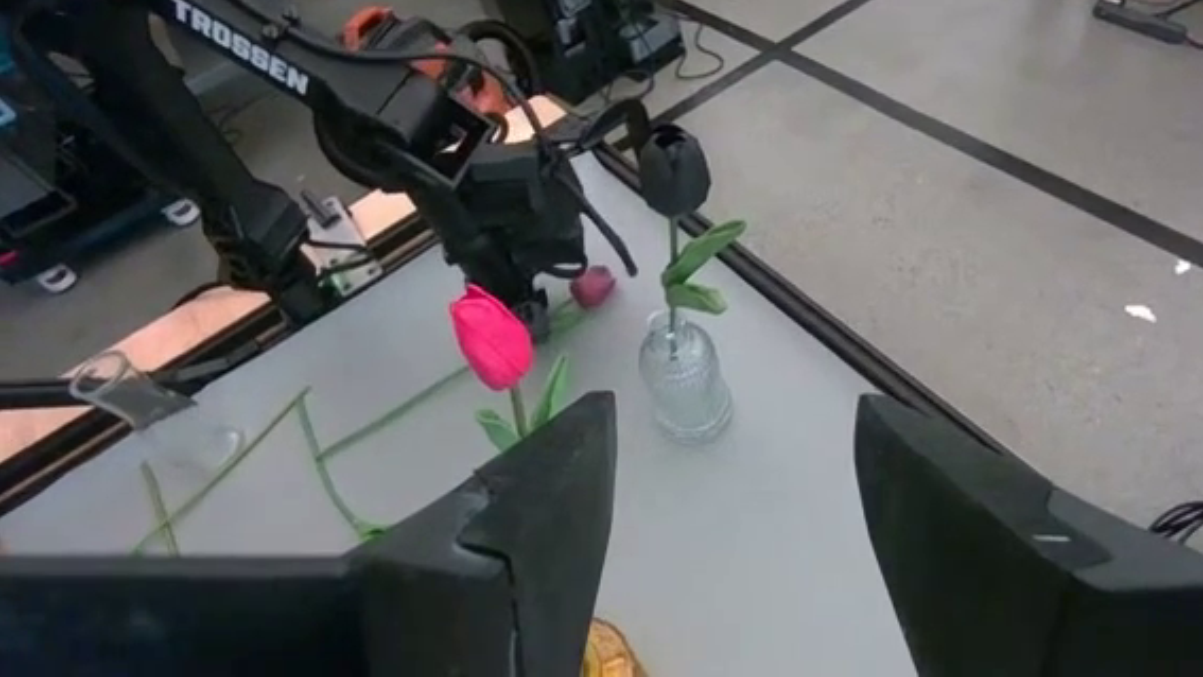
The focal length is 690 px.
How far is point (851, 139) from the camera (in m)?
2.075
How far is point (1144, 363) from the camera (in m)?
1.435
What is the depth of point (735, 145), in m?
2.157
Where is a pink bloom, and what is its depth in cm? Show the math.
Position in the image: (491, 334)
Edge pixels: (454, 303), (524, 374)
Apparent span = √((524 - 454)² + (374 - 303)²) = 100 px
Actual span ≈ 4.1 cm
Depth = focal length · actual span / apparent span = 690 · 4.1 / 100 = 28.3 cm
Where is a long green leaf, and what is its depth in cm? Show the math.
Position in the image: (703, 249)
Edge pixels: (662, 282), (736, 221)
Apparent span = √((736 - 662)² + (282 - 221)²) = 96 px
Actual span ≈ 5.5 cm
Depth = focal length · actual span / apparent span = 690 · 5.5 / 96 = 39.5 cm
